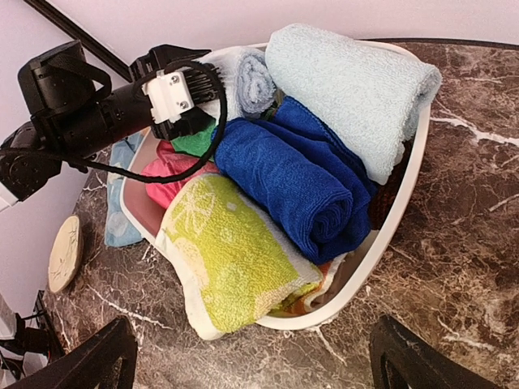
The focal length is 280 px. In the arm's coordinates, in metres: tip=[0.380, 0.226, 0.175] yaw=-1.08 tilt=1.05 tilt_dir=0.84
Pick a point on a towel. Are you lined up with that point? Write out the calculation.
Towel: at (237, 263)
Spot straight below the gripper: (349, 330)
Offset right in the image ≈ -0.045 m
Offset up in the image ≈ 0.047 m
Image right, in the arm's axes = (cos(yaw), sin(yaw)) = (cos(-1.08), sin(-1.08)) = (0.471, -0.882)
Image up, in the arm's axes = (-sin(yaw), cos(yaw)) = (0.882, 0.471)
Move = offset right × image right + offset up × image up = -0.045 × (0.471, -0.882) + 0.047 × (0.882, 0.471) = (0.020, 0.062) m
Goal = tip + move = (0.380, 0.226) + (0.020, 0.062) = (0.400, 0.288) m
Distance to move = √(0.020² + 0.062²) = 0.065 m
Lined up (within 0.02 m)? 0.065 ≥ 0.02, so no
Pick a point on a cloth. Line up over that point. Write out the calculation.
Cloth: at (246, 77)
Spot straight below the gripper: (349, 330)
Offset right in the image ≈ -0.031 m
Offset up in the image ≈ 0.208 m
Image right, in the arm's axes = (cos(yaw), sin(yaw)) = (cos(-1.08), sin(-1.08)) = (0.471, -0.882)
Image up, in the arm's axes = (-sin(yaw), cos(yaw)) = (0.882, 0.471)
Move = offset right × image right + offset up × image up = -0.031 × (0.471, -0.882) + 0.208 × (0.882, 0.471) = (0.169, 0.125) m
Goal = tip + move = (0.380, 0.226) + (0.169, 0.125) = (0.549, 0.351) m
Distance to move = √(0.169² + 0.125²) = 0.210 m
Lined up before the move (within 0.02 m)? 0.210 ≥ 0.02, so no
